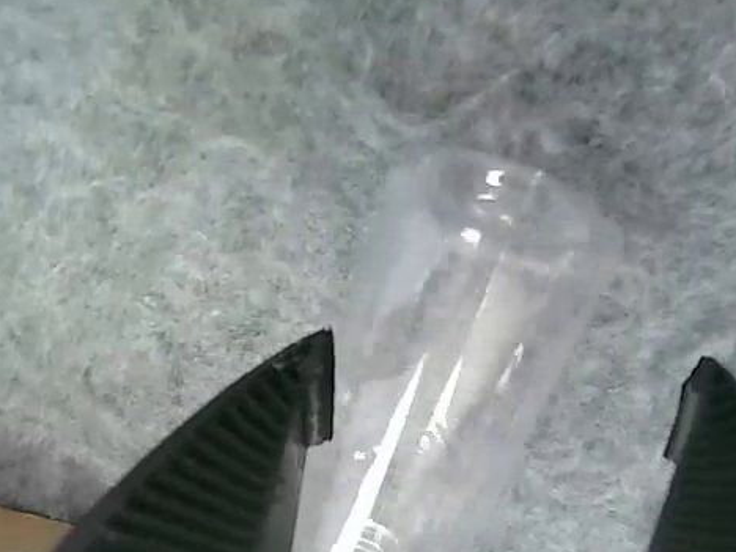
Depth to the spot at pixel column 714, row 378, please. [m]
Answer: 0.11 m
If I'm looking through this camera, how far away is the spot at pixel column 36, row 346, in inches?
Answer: 8 in
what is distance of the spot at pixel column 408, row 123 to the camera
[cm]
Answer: 15 cm
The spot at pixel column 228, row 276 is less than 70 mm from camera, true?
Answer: nope
